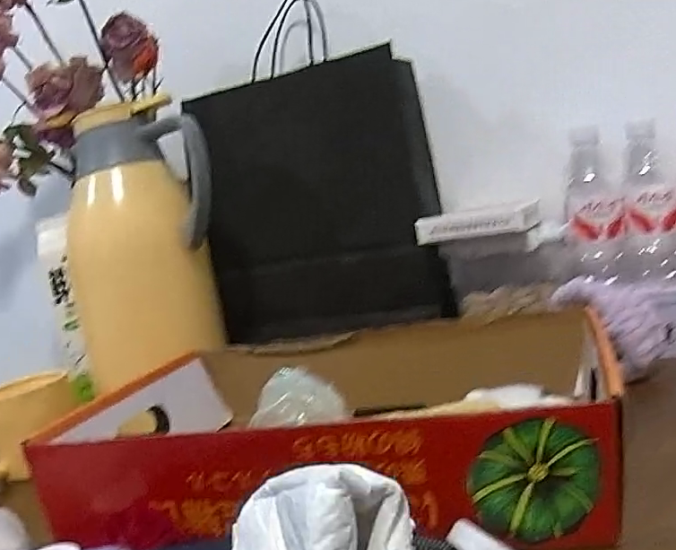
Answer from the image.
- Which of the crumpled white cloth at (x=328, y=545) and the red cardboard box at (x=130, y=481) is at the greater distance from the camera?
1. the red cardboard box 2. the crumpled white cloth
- 1
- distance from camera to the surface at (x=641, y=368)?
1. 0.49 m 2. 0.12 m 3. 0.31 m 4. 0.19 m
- 1
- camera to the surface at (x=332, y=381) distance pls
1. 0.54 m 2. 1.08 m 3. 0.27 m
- 1
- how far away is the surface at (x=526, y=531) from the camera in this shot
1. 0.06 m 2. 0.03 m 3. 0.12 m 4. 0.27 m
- 4
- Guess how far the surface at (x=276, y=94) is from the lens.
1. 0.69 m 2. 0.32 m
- 1
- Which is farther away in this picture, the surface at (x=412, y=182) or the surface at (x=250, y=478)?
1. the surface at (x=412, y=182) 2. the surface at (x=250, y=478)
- 1
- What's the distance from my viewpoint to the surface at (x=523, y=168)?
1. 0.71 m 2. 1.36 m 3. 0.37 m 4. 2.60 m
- 1
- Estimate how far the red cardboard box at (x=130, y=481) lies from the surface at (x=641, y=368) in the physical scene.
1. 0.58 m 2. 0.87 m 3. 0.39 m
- 3
